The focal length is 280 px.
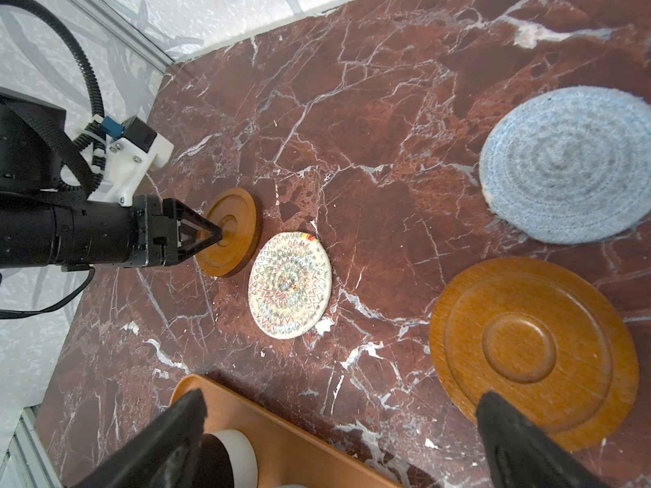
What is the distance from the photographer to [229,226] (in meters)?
0.357

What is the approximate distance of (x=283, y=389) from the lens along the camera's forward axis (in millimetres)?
267

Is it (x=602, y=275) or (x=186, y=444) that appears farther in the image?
(x=602, y=275)

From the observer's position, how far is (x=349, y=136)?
11.85 inches

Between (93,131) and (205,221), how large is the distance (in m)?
0.124

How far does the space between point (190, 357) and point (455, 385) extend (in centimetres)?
30.4

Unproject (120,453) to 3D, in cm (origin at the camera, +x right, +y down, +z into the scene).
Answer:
(-5.0, 4.8, 6.9)

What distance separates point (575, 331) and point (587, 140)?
12.1 cm

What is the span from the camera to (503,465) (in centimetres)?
7.8

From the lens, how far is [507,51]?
23.2 cm

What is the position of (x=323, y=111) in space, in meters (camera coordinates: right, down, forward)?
(-0.001, -0.147, 0.331)

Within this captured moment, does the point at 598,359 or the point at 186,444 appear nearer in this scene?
the point at 186,444

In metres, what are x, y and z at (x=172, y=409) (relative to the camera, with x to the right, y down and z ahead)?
(-0.045, 0.046, 0.084)

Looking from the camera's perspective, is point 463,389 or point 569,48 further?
point 569,48

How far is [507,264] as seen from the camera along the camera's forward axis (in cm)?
18.5

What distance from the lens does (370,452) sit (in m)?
0.212

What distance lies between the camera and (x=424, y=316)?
0.215m

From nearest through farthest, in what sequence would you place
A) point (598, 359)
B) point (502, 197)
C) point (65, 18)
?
point (598, 359) → point (502, 197) → point (65, 18)

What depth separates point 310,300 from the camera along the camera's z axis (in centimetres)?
26.6

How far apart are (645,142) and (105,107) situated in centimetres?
81.3

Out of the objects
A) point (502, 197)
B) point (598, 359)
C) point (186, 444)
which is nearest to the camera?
point (186, 444)

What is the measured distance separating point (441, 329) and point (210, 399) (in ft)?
0.848

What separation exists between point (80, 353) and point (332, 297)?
0.513m
